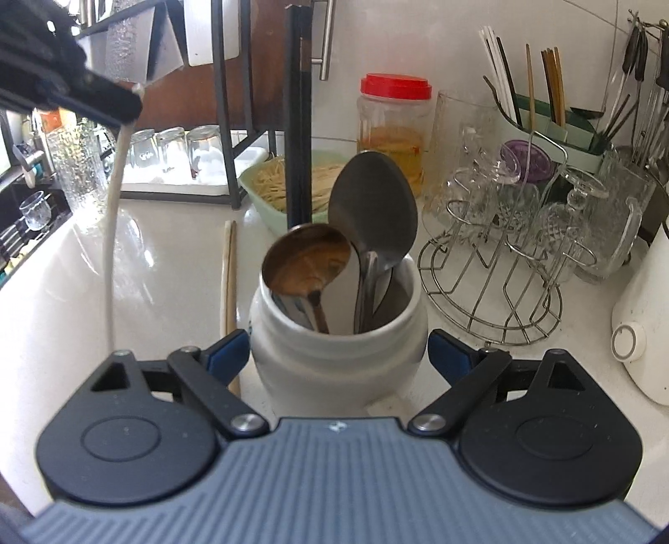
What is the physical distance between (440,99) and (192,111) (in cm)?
36.2

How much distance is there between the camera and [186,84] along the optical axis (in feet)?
1.236

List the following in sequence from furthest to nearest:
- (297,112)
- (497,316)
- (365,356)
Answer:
(497,316), (297,112), (365,356)

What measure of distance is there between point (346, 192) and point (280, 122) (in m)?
0.335

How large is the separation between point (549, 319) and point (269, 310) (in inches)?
11.46

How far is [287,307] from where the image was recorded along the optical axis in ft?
0.337

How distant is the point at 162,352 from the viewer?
22.4 cm

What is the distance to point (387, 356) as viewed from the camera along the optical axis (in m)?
0.101

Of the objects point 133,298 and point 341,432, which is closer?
point 341,432

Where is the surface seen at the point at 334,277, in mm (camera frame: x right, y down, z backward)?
(-1, 6, -105)

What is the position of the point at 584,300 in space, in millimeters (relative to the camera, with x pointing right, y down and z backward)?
(294, 49, -279)

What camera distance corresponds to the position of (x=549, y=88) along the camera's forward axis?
283 millimetres

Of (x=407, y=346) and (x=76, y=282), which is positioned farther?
(x=76, y=282)

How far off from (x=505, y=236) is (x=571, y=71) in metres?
0.319

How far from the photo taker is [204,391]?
63 millimetres

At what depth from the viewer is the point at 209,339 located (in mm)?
239

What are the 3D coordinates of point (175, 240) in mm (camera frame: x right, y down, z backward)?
(-198, -23, -339)

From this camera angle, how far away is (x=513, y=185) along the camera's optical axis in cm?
24.6

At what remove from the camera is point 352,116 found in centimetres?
44.6

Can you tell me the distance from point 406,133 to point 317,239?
1.008ft

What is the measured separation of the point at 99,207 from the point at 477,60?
0.603m

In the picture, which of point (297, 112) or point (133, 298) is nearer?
point (297, 112)

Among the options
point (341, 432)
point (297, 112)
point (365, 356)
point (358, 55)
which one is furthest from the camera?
point (358, 55)
